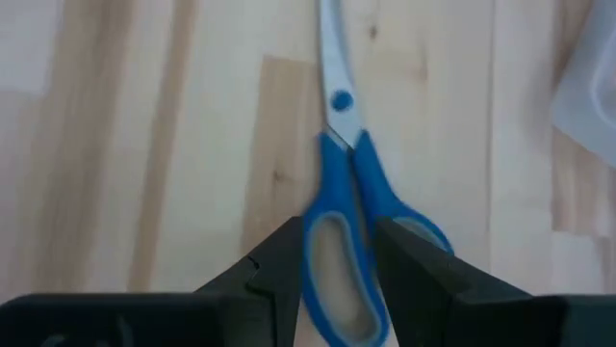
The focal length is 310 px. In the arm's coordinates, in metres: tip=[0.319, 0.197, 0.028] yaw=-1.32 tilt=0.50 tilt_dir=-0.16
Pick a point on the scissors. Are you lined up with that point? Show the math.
Scissors: at (349, 158)
Where the gripper would land: (316, 223)
Offset right in the image ~ 0.017 m
Offset up in the image ~ 0.031 m
Image right, in the arm's axes = (cos(yaw), sin(yaw)) = (cos(-1.32), sin(-1.32)) = (0.248, -0.969)
Image up, in the arm's axes = (-sin(yaw), cos(yaw)) = (0.969, 0.248)
Move = offset right * image right + offset up * image up = 0.017 * (0.248, -0.969) + 0.031 * (0.969, 0.248) = (0.034, -0.009) m
New position = tip + move = (0.319, 0.197) + (0.034, -0.009) = (0.353, 0.188) m
Length of the move = sqrt(0.034**2 + (-0.009)**2) = 0.035 m
Lined up (within 0.02 m)? 0.035 >= 0.02, so no
